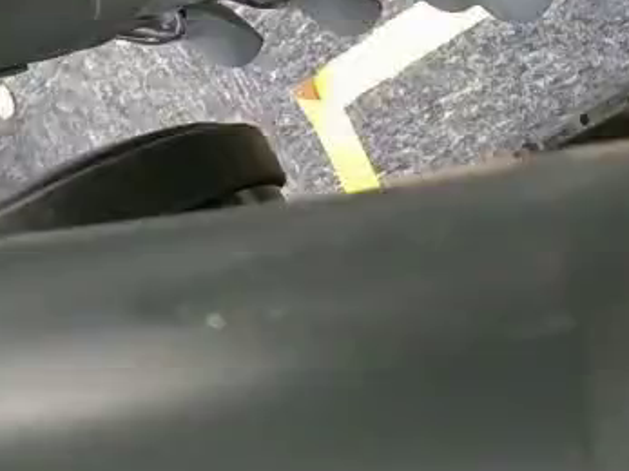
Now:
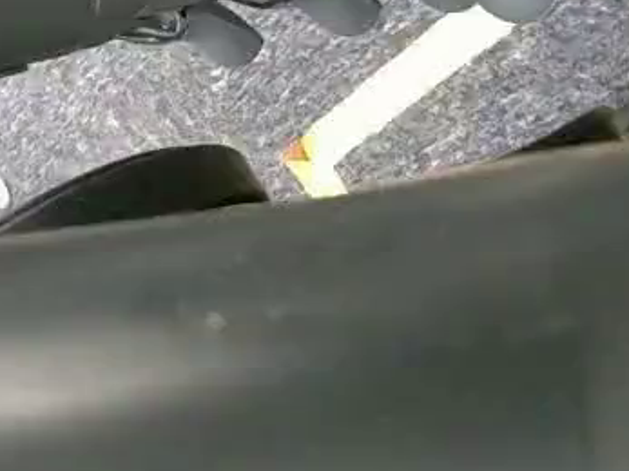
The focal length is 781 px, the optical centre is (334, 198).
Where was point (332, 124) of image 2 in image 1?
[346, 65]
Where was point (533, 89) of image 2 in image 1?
[556, 49]
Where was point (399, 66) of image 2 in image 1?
[416, 15]
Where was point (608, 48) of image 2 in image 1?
out of view
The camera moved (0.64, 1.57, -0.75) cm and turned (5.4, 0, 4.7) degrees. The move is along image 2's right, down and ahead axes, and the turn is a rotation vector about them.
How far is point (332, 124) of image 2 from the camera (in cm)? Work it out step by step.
In image 1: (346, 65)
Lens distortion: small
Without the rotation = (346, 65) rotated by (-5.4, 0, -4.7) degrees = (338, 139)
Disparity in y = 139 - 124 = 15 px
Pixels from centre = 139 - 198 = -59 px
Depth = (focal length * move down - pixels from centre * move ahead) / disparity = (781 * 1.57 - (-59) * (-0.75)) / 15 = (1226.17 - 44.25) / 15 = 1181.92 / 15 = 78.8 cm
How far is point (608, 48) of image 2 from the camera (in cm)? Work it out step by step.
In image 1: out of view, so can't triangulate
Estimated depth ≈ 63.7 cm
